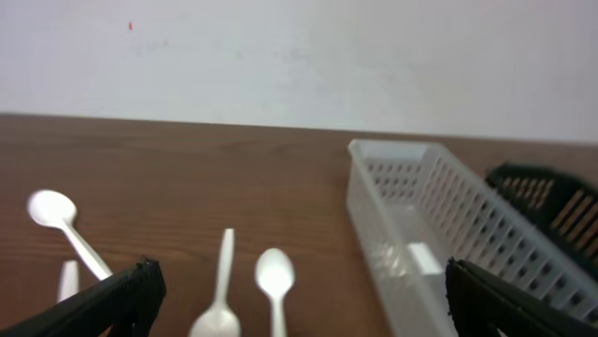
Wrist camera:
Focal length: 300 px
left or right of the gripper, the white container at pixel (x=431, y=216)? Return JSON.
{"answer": "right"}
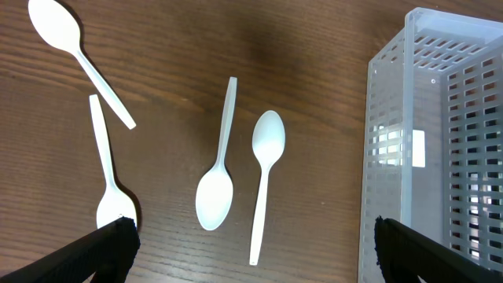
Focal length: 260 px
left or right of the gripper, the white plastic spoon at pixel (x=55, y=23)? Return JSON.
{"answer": "left"}
